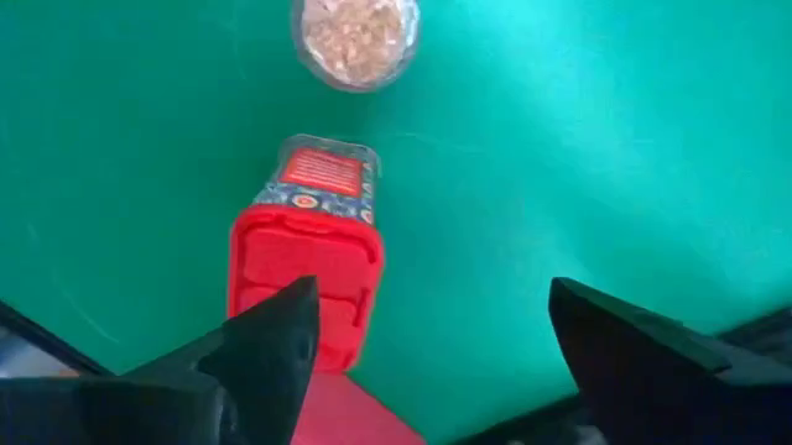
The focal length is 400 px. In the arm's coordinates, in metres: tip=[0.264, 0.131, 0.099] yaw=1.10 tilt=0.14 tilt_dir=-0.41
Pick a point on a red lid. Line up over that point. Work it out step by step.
Red lid: pixel (292, 242)
Where the gripper would land: (421, 160)
Gap right in the picture ≈ -0.044 m
Gap up in the picture ≈ 0.003 m
Picture right, in the arm's axes = (cos(yaw), sin(yaw)) = (cos(1.10), sin(1.10)) = (0.454, 0.891)
Picture up, in the arm's axes = (-sin(yaw), cos(yaw)) = (-0.891, 0.454)
Move = gap right × picture right + gap up × picture up = -0.044 × (0.454, 0.891) + 0.003 × (-0.891, 0.454) = (-0.023, -0.038) m
Target = tip + move = (0.264, 0.131) + (-0.023, -0.038) = (0.241, 0.093) m
Distance to move = √((-0.023)² + (-0.038)²) = 0.044 m
Lined up already (within 0.02 m)? 0.044 ≥ 0.02, so no
